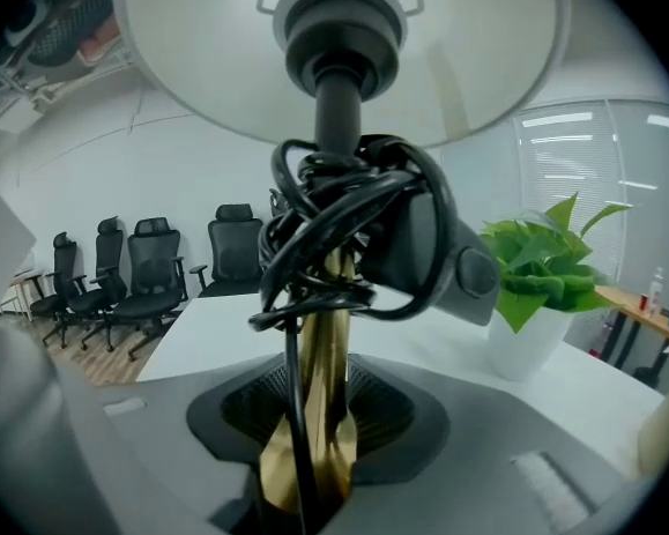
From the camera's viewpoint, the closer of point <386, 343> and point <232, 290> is point <386, 343>.
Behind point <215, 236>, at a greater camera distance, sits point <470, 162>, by 0.311 m.
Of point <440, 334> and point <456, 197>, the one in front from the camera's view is point <440, 334>.
